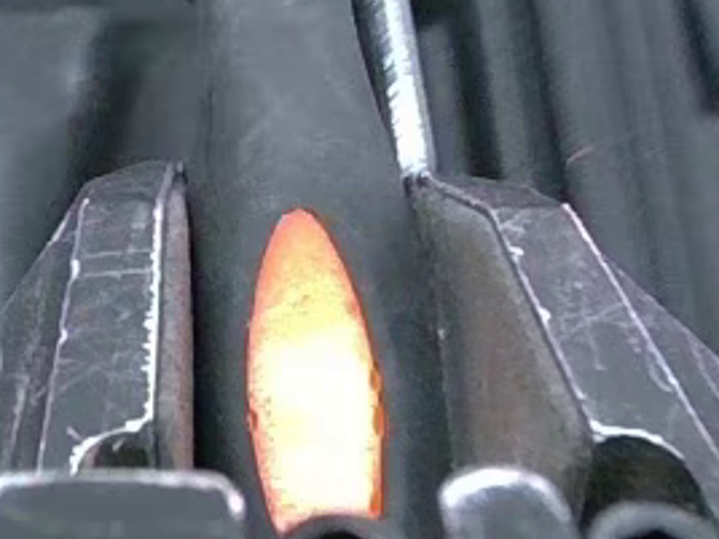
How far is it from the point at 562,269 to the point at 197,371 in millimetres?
30

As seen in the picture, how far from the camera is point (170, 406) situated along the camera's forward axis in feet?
0.215

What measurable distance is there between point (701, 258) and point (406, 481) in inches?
2.90

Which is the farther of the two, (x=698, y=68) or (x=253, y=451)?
(x=698, y=68)

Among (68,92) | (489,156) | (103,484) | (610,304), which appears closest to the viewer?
(103,484)

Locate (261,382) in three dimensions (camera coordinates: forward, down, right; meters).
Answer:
(0.083, 0.009, -0.008)

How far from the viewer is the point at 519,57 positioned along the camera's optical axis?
0.464 ft

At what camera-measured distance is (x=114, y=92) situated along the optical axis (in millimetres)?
121

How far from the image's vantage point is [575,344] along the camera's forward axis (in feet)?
0.238

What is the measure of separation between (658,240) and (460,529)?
89 millimetres

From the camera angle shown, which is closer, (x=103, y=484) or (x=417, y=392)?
(x=103, y=484)

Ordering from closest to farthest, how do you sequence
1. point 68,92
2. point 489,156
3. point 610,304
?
1. point 610,304
2. point 68,92
3. point 489,156

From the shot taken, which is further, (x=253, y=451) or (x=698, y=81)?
(x=698, y=81)

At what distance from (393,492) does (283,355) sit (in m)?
0.013

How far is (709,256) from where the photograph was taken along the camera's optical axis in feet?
0.466

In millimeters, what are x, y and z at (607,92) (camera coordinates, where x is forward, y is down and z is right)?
(140, -23, 32)

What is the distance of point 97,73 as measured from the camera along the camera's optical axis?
0.119m

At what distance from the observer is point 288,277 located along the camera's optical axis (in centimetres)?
8.9

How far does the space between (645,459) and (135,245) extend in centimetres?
4.2

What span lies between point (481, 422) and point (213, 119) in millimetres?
43

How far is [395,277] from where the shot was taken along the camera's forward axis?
0.093 meters

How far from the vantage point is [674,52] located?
0.147 m

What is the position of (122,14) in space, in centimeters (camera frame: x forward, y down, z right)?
(13.9, -3.4, -3.2)
